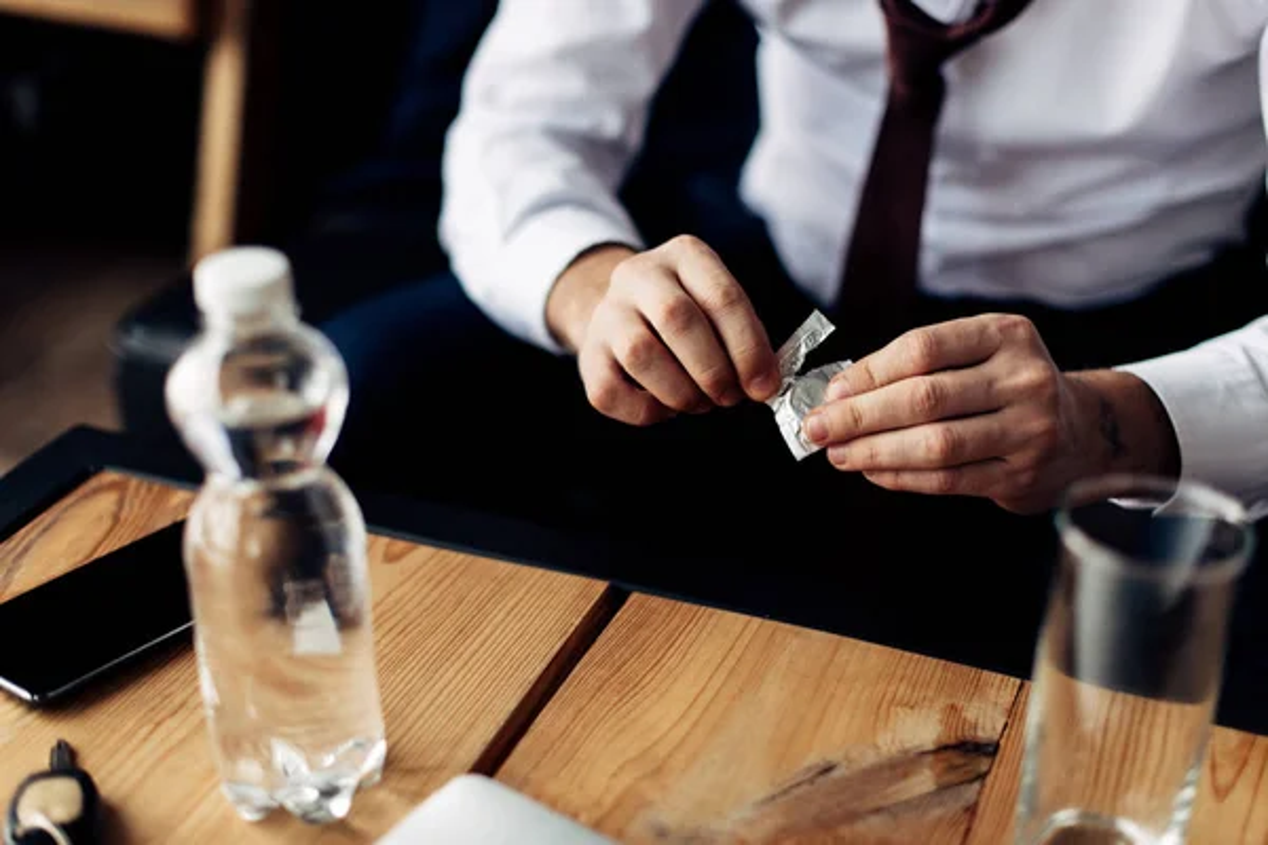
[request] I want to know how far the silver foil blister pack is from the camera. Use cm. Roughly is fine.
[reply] 85
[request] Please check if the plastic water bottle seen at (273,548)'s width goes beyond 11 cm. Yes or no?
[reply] No
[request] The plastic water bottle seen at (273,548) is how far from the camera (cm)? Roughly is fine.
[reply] 70
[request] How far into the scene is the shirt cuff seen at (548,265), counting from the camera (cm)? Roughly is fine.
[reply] 109
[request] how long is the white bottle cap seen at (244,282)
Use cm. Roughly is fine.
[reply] 3
